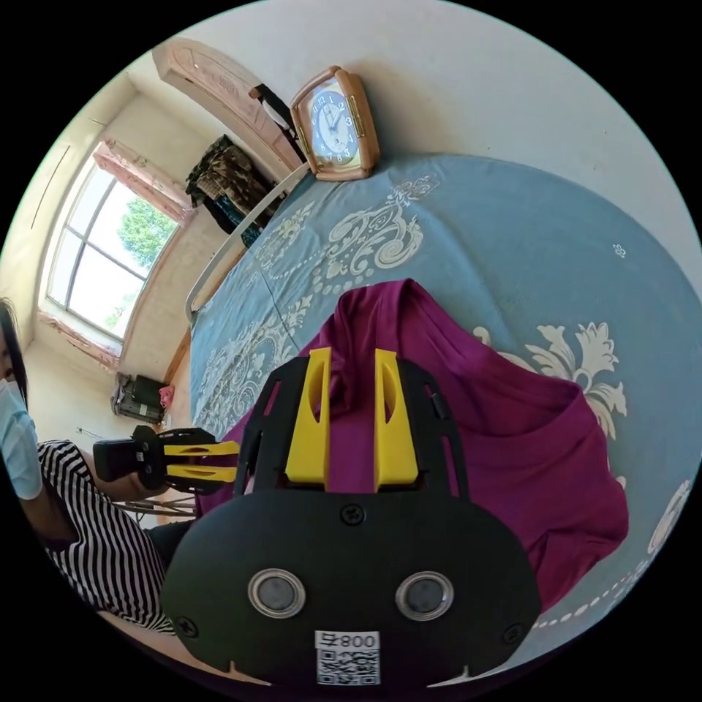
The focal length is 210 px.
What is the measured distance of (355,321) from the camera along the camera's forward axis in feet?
0.91

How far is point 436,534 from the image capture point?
0.04 meters

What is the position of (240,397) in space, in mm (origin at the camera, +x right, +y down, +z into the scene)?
(-224, 78, 389)

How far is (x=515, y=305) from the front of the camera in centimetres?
17.1

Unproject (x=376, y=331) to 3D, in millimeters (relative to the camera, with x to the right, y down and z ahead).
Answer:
(35, -35, 255)

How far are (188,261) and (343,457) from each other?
3320mm

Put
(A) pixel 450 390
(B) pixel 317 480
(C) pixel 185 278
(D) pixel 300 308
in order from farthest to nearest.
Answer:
(C) pixel 185 278, (D) pixel 300 308, (A) pixel 450 390, (B) pixel 317 480

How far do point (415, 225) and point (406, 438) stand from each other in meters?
0.35

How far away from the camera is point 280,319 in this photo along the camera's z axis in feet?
1.33

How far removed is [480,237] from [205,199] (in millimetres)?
2598

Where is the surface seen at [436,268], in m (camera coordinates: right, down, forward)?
(0.120, -0.123, 0.248)

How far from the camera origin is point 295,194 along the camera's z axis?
67.0cm

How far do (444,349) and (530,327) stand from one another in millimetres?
96

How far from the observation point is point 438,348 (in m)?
0.20

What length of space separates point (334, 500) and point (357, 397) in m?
0.19

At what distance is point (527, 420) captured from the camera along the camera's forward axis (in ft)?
0.43

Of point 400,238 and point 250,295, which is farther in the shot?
point 250,295

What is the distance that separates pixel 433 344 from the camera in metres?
0.21

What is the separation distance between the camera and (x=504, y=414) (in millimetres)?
144

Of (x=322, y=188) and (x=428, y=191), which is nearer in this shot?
(x=428, y=191)

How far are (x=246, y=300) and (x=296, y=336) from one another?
0.32 m

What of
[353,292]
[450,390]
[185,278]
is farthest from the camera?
[185,278]

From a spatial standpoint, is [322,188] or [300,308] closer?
[300,308]
